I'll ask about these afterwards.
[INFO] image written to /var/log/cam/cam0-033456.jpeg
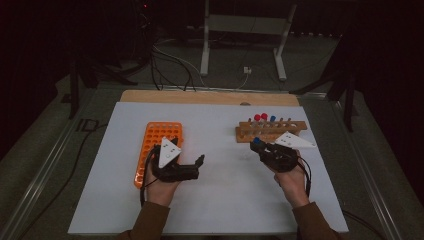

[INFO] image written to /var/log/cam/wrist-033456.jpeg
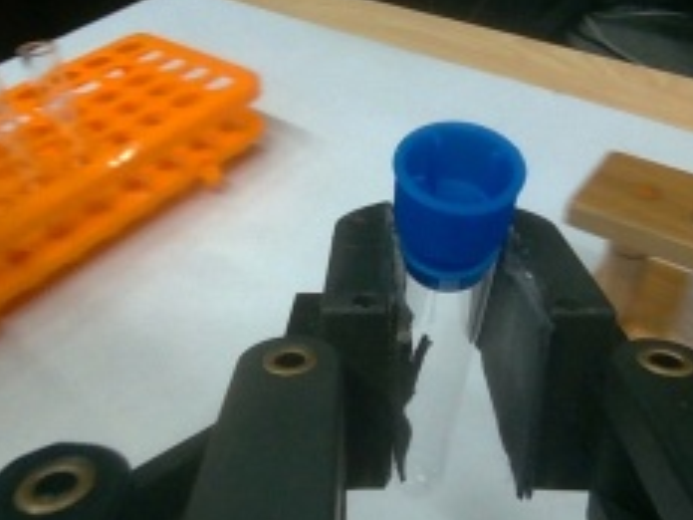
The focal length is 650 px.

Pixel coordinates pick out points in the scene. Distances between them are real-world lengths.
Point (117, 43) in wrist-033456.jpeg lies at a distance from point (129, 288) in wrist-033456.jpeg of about 186 millimeters.
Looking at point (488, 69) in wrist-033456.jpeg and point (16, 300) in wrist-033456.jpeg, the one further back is point (488, 69) in wrist-033456.jpeg.
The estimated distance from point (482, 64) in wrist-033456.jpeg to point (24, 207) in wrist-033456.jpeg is 333 millimeters.
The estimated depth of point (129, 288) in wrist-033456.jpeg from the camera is 318 millimeters.
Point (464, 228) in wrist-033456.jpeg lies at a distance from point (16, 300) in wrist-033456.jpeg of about 304 millimeters.
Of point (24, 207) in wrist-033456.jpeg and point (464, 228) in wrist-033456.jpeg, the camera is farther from point (24, 207) in wrist-033456.jpeg.
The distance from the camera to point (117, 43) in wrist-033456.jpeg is 416 millimeters.
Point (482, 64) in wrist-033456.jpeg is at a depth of 481 millimeters.
